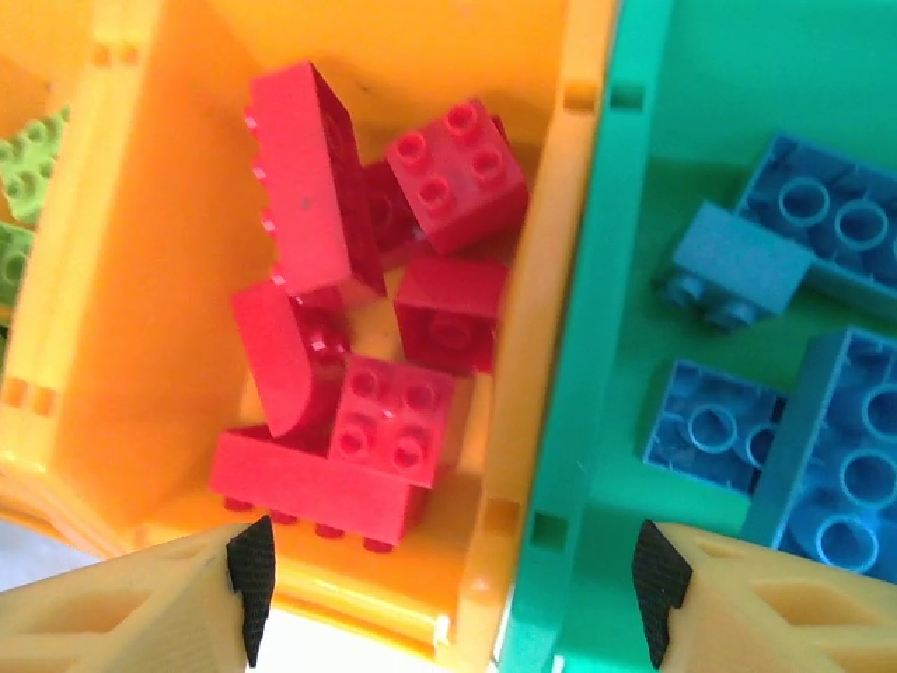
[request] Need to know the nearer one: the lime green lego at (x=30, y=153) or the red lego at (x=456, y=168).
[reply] the red lego
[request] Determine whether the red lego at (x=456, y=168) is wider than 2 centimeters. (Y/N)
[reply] Y
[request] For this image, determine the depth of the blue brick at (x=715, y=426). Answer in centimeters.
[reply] 15.5 centimeters
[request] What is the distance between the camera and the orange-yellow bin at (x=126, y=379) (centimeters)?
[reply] 14.7 centimeters
